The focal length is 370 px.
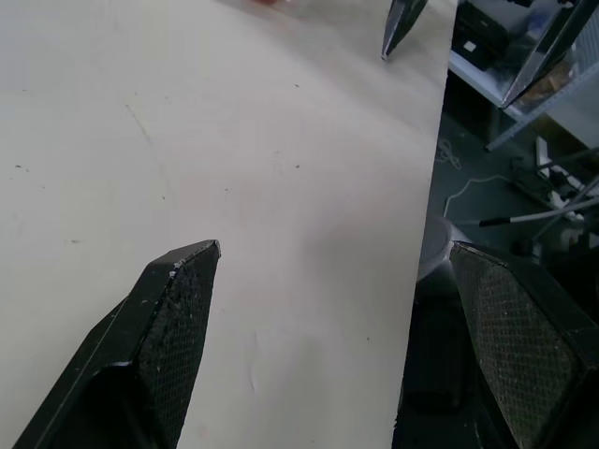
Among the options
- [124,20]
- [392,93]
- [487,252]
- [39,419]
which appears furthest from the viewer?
[392,93]

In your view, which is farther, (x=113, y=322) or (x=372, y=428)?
(x=372, y=428)

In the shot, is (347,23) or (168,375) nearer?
(168,375)

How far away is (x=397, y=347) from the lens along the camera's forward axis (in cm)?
14.7

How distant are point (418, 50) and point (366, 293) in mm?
191

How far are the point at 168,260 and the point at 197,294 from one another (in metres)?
0.011

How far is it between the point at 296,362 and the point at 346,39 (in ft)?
0.628

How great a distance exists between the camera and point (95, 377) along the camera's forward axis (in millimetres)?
56

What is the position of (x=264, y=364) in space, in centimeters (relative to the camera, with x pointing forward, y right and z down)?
(12.0, -1.2, 4.5)

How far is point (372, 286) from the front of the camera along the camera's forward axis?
0.507 feet

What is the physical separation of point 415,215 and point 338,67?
96mm

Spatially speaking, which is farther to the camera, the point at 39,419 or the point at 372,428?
the point at 372,428

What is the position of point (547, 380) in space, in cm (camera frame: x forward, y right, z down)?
(6.2, 4.2, 2.6)

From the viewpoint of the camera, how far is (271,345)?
124 mm

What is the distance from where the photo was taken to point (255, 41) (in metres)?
0.191

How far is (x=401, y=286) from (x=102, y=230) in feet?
0.390

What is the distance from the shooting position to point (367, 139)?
0.639 ft

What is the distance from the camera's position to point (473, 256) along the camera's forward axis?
0.091m

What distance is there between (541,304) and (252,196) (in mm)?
107

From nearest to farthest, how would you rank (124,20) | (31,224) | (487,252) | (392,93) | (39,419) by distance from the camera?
(39,419) < (487,252) < (31,224) < (124,20) < (392,93)

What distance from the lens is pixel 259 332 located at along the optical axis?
0.408ft

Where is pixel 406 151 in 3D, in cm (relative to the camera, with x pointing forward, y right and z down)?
(20.5, 5.9, -4.1)

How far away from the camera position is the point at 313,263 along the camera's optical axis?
0.147 m
